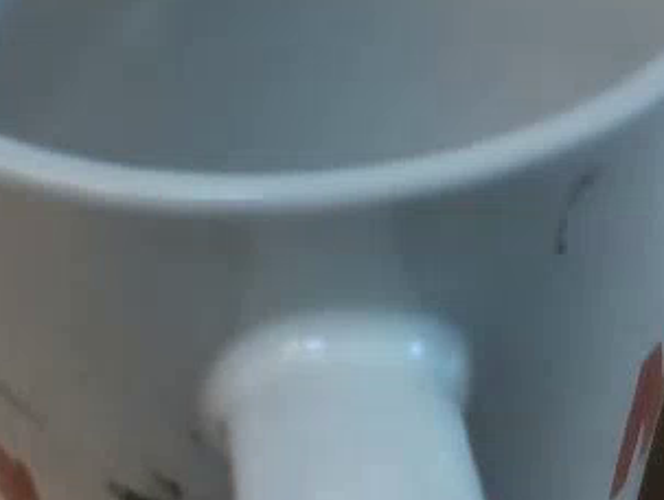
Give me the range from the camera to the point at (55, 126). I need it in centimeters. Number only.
16.6
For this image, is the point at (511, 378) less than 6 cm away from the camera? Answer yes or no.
No.
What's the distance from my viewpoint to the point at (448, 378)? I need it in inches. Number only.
3.9
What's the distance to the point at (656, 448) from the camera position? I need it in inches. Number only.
9.7
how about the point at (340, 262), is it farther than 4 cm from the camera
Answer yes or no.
Yes.
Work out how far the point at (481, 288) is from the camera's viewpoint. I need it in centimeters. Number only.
10.4
